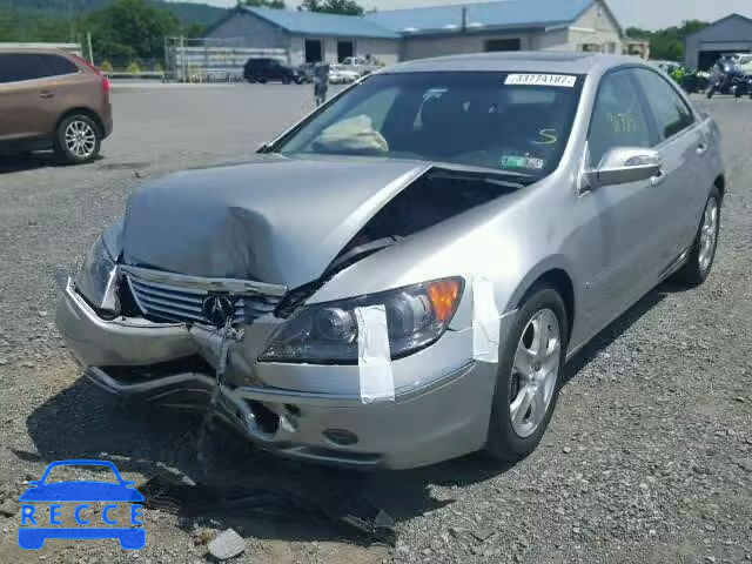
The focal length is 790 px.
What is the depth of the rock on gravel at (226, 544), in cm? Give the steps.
Edges: (209, 554), (242, 537)
Physical size ≈ 13.1 cm
Apparent size = √((242 - 209)² + (554 - 537)²) = 37 px
Depth = focal length × physical size / apparent size = 790 × 13.1 / 37 = 279.7 cm
